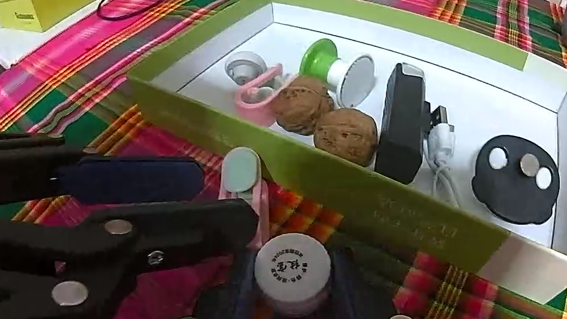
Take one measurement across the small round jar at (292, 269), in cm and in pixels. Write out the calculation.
Real span ≈ 3.0 cm
Endpoints: (292, 233), (292, 316)
Span in the image = 316 - 233 = 83 px
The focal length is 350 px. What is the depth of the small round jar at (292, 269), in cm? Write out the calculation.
Distance = focal length × real span / span in the image = 350 × 3.0 / 83 = 12.7 cm
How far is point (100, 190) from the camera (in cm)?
12.0
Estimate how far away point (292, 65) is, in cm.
23.7
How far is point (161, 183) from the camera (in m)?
0.134
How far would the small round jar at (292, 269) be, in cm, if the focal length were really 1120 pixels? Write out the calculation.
Distance = focal length × real span / span in the image = 1120 × 3.0 / 83 = 40.5 cm
